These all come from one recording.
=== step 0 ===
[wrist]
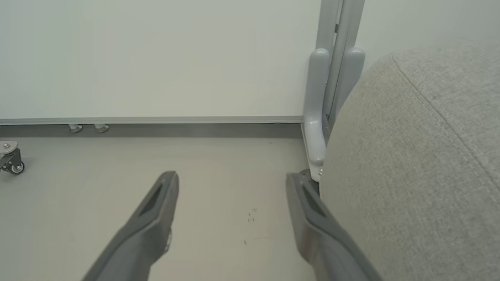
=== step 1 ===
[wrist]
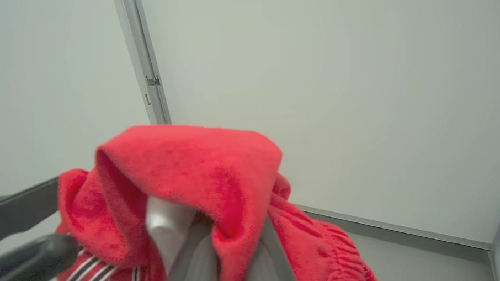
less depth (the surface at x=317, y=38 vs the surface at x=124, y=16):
the surface at x=317, y=38
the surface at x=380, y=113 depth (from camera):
658 millimeters
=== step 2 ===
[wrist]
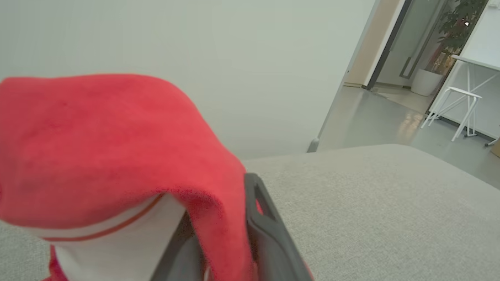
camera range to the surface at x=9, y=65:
416 millimeters
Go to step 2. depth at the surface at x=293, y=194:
416 millimeters
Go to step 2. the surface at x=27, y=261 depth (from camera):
210 millimeters
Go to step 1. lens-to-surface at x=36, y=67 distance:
564 millimeters
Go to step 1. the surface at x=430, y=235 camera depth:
709 millimeters
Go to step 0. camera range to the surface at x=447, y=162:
189 millimeters
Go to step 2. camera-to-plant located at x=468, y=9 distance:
3947 millimeters
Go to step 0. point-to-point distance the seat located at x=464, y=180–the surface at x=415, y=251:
53 millimeters
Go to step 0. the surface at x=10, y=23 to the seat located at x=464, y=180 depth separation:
368 millimeters
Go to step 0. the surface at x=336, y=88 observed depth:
614 millimeters
